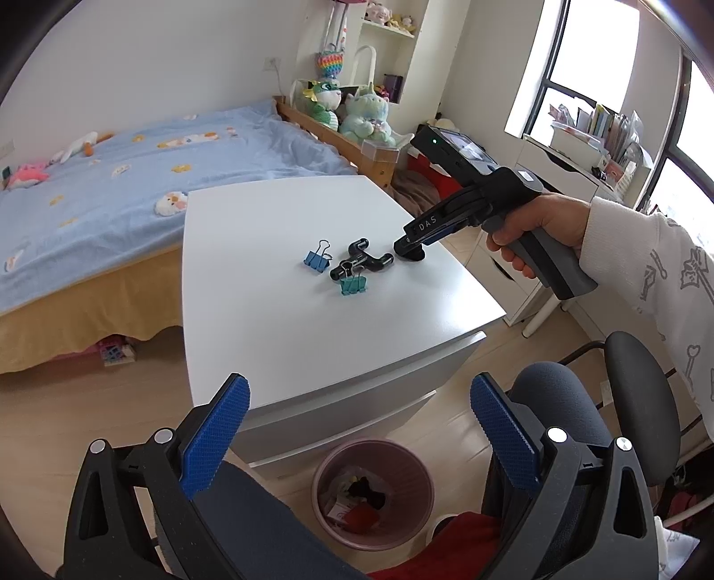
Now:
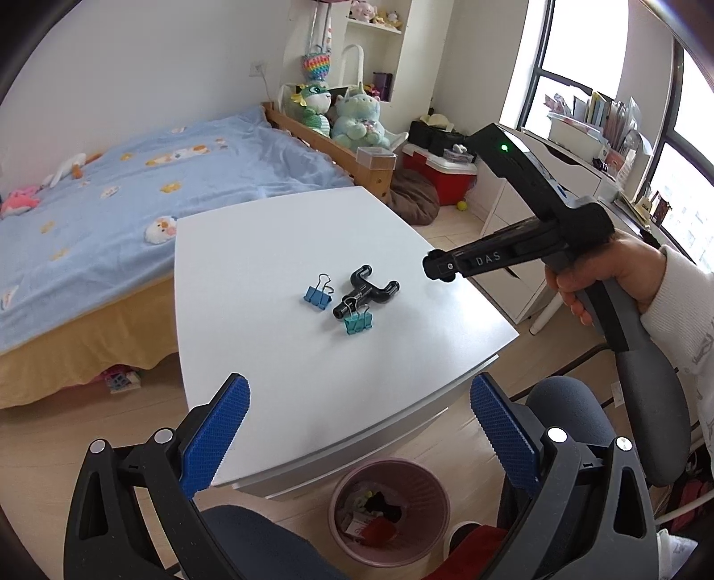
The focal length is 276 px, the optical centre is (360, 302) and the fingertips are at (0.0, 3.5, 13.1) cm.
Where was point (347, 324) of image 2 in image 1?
[342, 285]
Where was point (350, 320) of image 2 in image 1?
[345, 281]
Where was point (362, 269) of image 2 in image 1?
[359, 241]
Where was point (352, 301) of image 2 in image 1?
[348, 266]
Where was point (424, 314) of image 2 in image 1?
[415, 283]
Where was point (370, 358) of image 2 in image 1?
[363, 316]
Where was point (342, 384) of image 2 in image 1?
[335, 338]
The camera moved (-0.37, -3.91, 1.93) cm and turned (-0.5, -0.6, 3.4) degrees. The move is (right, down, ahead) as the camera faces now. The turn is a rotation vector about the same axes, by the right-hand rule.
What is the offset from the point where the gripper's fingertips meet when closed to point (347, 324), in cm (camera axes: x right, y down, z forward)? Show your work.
In image 1: (342, 285)
Lens distortion: small
Without the rotation = (342, 285) rotated by (0.5, 0.6, -3.4) degrees = (344, 284)
Shift in y = 284 − 324 = -40 px
Pixels from centre = 284 − 302 = -18 px
Depth = (focal length × move down − pixels from centre × move ahead) / shift = (276 × (-3.91) − (-18) × 1.93) / (-40) = (-1079.16 − (-34.74)) / (-40) = -1044.42 / (-40) = 26.1 cm
Right of the camera = (x − centre x) × depth / focal length = (347 − 360) × 26.1 / 276 = -1.2 cm
Down from the camera = (y − centre y) × depth / focal length = (324 − 302) × 26.1 / 276 = 2.1 cm
From the fingertips = (right, down, depth) − fingertips = (-1.2, 2.1, 26.1) − (0.0, 3.5, 13.1) = (-1.2, -1.4, 13.0) cm
Between the fingers? no
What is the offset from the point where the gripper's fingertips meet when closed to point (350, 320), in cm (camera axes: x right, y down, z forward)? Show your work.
In image 1: (345, 281)
Lens distortion: small
Without the rotation = (345, 281) rotated by (0.5, 0.6, -3.4) degrees = (347, 279)
Shift in y = 279 − 320 = -41 px
Pixels from centre = 279 − 302 = -23 px
Depth = (focal length × move down − pixels from centre × move ahead) / shift = (276 × (-3.91) − (-23) × 1.93) / (-41) = (-1079.16 − (-44.39)) / (-41) = -1034.77 / (-41) = 25.2 cm
Right of the camera = (x − centre x) × depth / focal length = (350 − 360) × 25.2 / 276 = -0.9 cm
Down from the camera = (y − centre y) × depth / focal length = (320 − 302) × 25.2 / 276 = 1.6 cm
From the fingertips = (right, down, depth) − fingertips = (-0.9, 1.6, 25.2) − (0.0, 3.5, 13.1) = (-0.9, -1.9, 12.1) cm
Between the fingers? no
